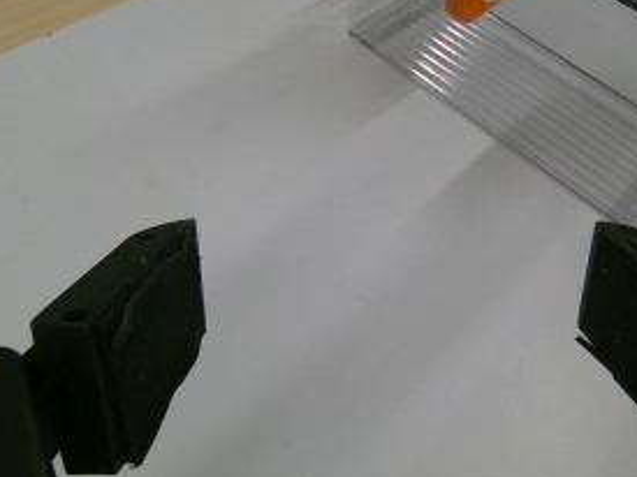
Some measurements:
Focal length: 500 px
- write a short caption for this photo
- a robot gripper's dark fingers hang open over a mostly empty white surface.
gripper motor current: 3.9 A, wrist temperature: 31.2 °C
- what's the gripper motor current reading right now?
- 3.9 A
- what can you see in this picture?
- two dark gripper fingers sit over a white surface, with a clear ribbed tray and part of something orange at the top right.
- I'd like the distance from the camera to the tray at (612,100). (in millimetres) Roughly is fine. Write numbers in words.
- two hundred fifty-five millimetres
